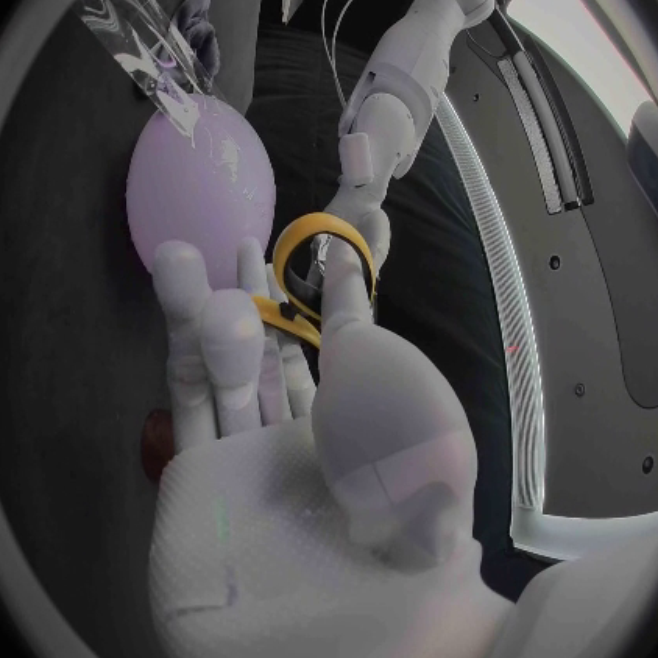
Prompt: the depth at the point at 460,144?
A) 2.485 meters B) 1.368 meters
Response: B

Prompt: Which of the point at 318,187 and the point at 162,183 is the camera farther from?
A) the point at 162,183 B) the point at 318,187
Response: B

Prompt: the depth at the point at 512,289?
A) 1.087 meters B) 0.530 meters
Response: A

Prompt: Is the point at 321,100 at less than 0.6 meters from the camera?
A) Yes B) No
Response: B

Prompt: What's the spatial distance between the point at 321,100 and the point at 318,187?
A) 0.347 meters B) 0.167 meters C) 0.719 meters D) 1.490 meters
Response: C

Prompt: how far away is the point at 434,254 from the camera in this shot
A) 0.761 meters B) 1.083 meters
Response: B

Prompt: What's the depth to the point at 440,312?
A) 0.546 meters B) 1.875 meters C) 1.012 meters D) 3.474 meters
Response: C

